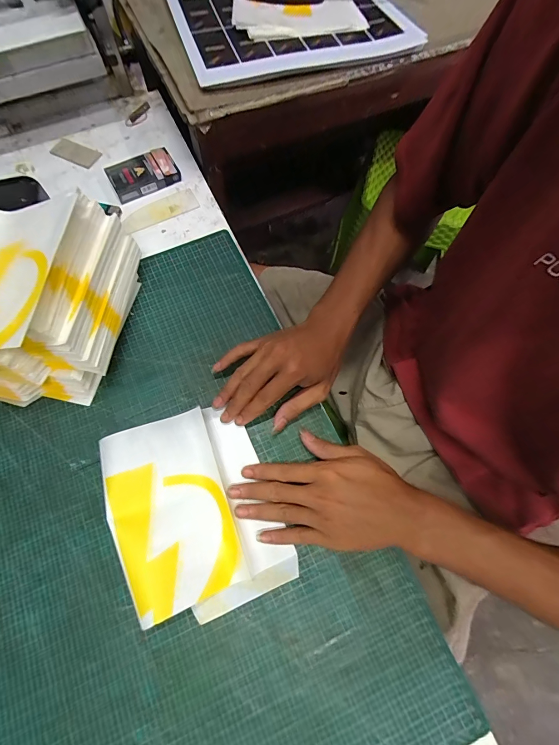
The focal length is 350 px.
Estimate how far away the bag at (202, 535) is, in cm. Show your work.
Edges: (163, 419), (225, 614)
Physical size ≈ 20.0 cm
Apparent size = √((225 - 163)² + (614 - 419)²) = 205 px
Distance from the camera = focal length × physical size / apparent size = 350 × 20.0 / 205 = 34.1 cm
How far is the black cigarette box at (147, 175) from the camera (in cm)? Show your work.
Edges: (112, 187), (174, 162)
Physical size ≈ 10.1 cm
Apparent size = √((174 - 112)² + (187 - 162)²) = 67 px
Distance from the camera = focal length × physical size / apparent size = 350 × 10.1 / 67 = 52.8 cm
